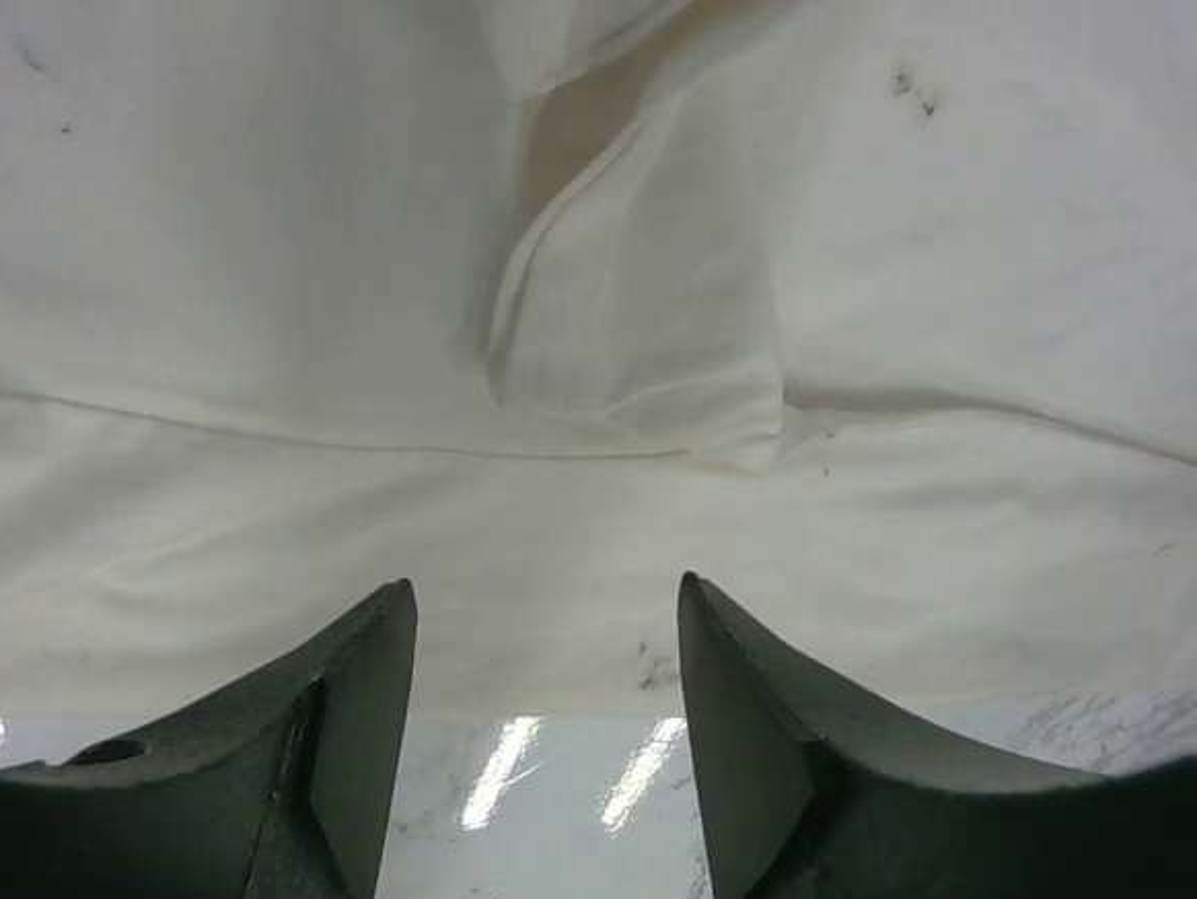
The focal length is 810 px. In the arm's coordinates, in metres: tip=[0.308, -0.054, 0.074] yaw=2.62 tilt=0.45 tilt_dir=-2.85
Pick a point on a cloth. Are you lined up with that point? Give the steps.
Cloth: at (792, 303)
Going straight down, the gripper lands at: (463, 443)
Error right in the picture ≈ 0.088 m
Error up in the picture ≈ 0.027 m
Picture right, in the arm's axes = (cos(yaw), sin(yaw)) = (cos(2.62), sin(2.62)) = (-0.867, 0.498)
Picture up, in the arm's axes = (-sin(yaw), cos(yaw)) = (-0.498, -0.867)
Move = error right × picture right + error up × picture up = 0.088 × (-0.867, 0.498) + 0.027 × (-0.498, -0.867) = (-0.090, 0.020) m
New position = tip + move = (0.308, -0.054) + (-0.090, 0.020) = (0.218, -0.034) m
Length of the move = √((-0.090)² + 0.020²) = 0.092 m
Lined up (within 0.02 m)? 0.092 ≥ 0.02, so no
